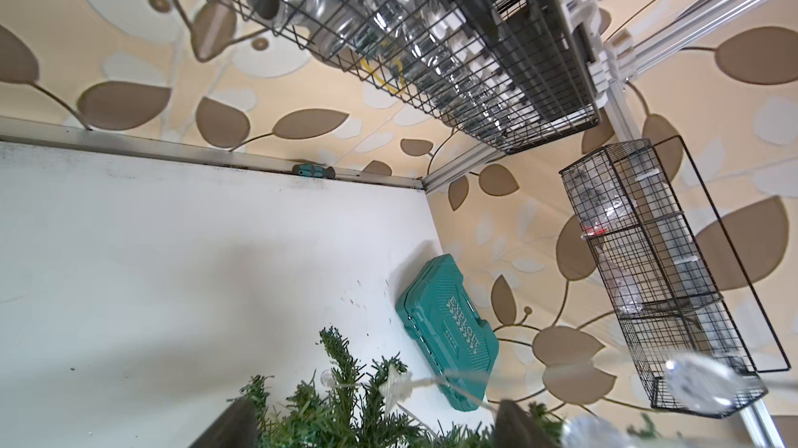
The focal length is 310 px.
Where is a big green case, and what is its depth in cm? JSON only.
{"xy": [456, 340], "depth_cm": 60.7}
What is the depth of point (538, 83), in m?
0.226
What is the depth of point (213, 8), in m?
0.282
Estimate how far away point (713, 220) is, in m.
0.501
